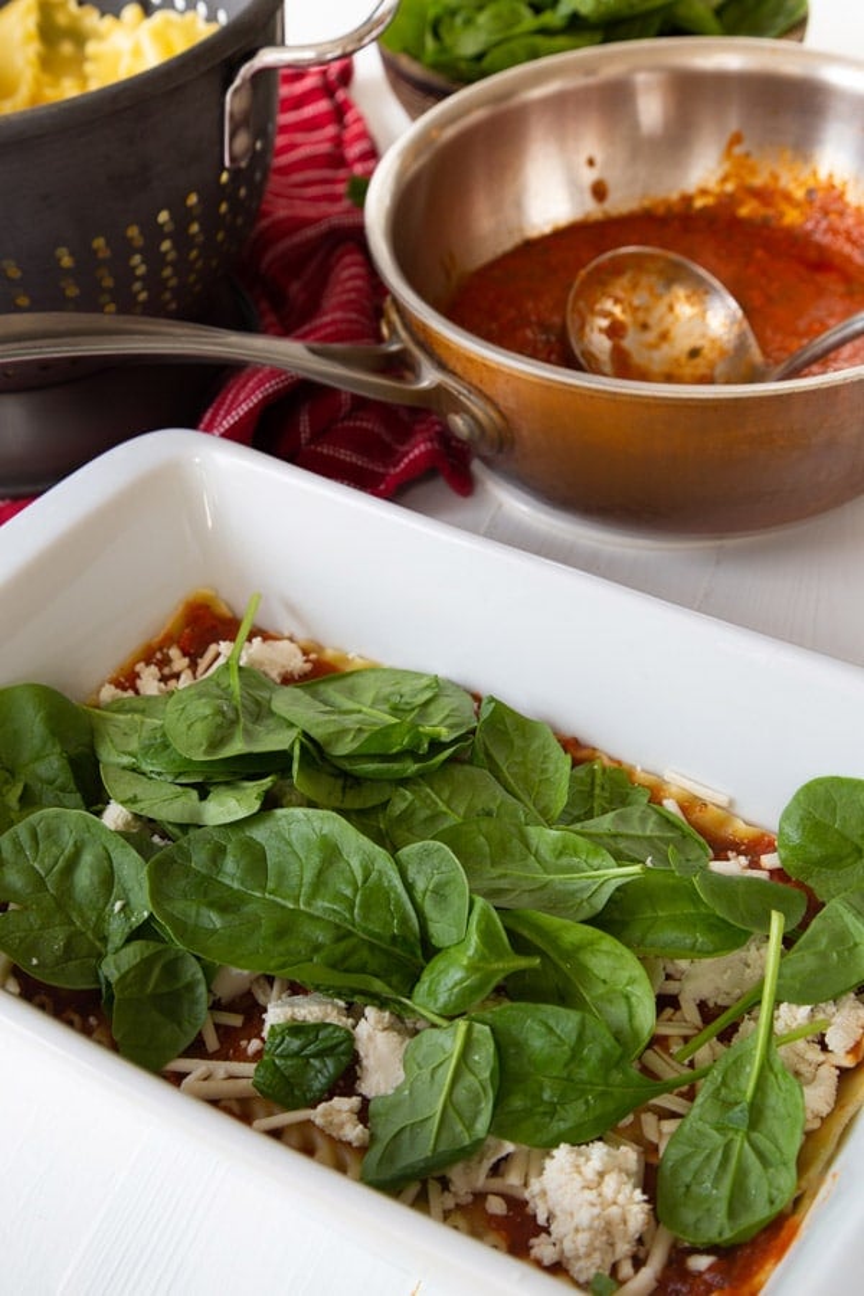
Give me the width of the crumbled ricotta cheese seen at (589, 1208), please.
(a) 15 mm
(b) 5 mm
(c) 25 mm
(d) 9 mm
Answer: c
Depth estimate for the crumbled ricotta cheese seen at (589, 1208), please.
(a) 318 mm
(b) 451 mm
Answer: b
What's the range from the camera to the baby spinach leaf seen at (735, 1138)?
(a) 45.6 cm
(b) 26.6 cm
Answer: a
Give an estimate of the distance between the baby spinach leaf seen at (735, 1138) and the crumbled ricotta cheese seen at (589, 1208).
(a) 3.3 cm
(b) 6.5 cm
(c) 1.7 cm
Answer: a
